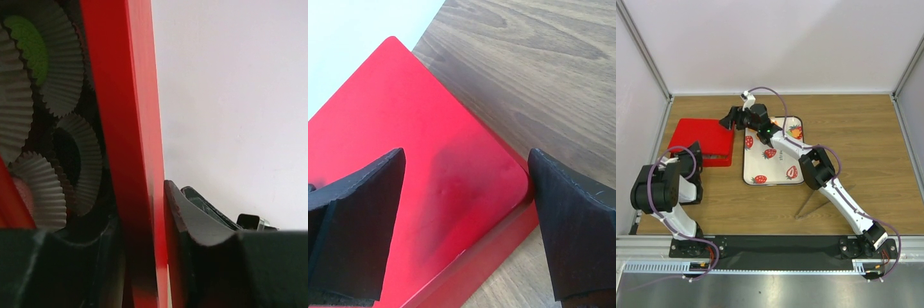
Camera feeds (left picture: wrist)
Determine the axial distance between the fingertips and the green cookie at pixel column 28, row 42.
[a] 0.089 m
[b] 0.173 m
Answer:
[a]
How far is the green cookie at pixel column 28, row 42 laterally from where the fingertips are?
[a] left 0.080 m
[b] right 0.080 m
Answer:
[a]
